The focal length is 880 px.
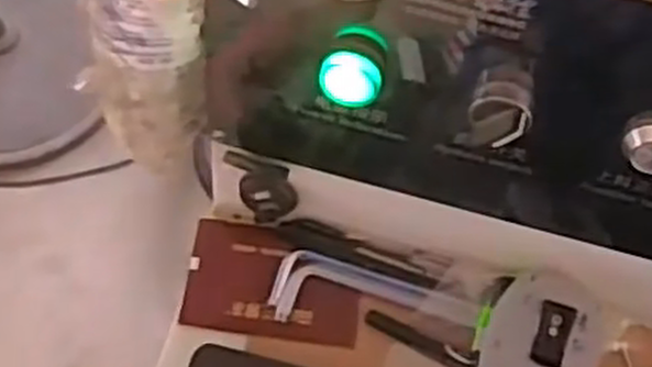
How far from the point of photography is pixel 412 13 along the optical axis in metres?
0.392

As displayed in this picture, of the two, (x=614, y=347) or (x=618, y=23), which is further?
(x=614, y=347)

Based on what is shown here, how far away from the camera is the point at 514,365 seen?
47.8cm

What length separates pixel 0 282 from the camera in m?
1.377

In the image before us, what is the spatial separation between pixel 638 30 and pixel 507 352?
0.196 m

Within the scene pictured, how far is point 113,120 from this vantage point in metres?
0.477

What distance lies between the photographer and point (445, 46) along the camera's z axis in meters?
0.402

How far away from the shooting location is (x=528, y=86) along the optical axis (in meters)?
0.414

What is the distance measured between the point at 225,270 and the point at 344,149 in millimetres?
115

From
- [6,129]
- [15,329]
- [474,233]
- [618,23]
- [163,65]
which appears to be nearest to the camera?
[618,23]

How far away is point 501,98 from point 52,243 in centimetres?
115.4

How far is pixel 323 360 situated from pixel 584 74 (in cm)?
22.8

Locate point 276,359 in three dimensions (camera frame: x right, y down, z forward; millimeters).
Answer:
(-28, 102, 516)

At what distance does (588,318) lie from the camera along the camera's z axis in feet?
1.580

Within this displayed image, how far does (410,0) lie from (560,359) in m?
0.219

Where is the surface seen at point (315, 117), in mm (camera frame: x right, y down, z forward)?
(-6, -35, 461)

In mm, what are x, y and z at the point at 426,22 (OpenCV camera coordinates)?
(45, -73, 394)

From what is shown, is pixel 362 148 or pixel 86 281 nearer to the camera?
pixel 362 148

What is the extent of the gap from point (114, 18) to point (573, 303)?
28.3 cm

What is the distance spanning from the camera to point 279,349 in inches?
20.40

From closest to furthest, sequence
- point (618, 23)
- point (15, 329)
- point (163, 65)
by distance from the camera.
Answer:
point (618, 23) → point (163, 65) → point (15, 329)

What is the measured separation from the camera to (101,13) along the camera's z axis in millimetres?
426
